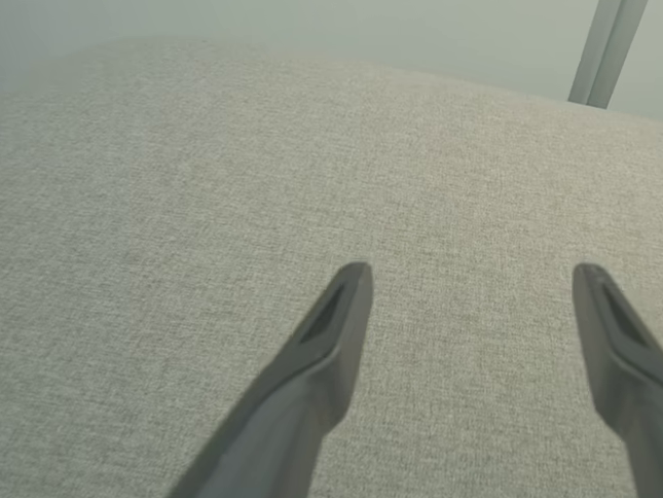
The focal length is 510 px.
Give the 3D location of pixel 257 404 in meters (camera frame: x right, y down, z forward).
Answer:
(-0.010, 0.022, 0.076)

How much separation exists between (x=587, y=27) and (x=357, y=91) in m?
0.485

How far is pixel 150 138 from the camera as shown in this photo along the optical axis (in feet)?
1.101

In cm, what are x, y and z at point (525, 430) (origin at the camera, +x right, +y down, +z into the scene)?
(7.4, 7.1, 18.2)

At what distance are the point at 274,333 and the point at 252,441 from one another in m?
0.147

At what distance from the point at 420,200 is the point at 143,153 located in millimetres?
163

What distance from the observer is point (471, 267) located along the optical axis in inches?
9.60

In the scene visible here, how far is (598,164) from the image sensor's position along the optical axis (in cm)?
32.7

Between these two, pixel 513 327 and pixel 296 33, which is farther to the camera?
pixel 296 33

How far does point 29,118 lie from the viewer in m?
0.362

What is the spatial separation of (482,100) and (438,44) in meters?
0.386

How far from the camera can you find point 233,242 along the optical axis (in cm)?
25.9

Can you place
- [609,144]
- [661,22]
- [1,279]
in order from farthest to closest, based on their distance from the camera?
[661,22] > [609,144] > [1,279]

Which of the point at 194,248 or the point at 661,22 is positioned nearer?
the point at 194,248

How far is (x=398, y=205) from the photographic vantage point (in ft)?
0.924

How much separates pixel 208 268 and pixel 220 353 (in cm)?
4.8

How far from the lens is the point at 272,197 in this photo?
0.287 m

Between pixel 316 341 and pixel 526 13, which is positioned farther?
pixel 526 13

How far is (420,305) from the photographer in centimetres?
22.7

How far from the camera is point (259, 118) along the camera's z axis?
1.178ft

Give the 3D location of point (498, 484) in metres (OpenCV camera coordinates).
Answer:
(0.059, 0.085, 0.170)

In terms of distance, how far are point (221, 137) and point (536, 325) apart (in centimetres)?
22.6

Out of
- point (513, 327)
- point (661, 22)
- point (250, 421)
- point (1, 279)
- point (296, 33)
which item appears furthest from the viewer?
point (296, 33)
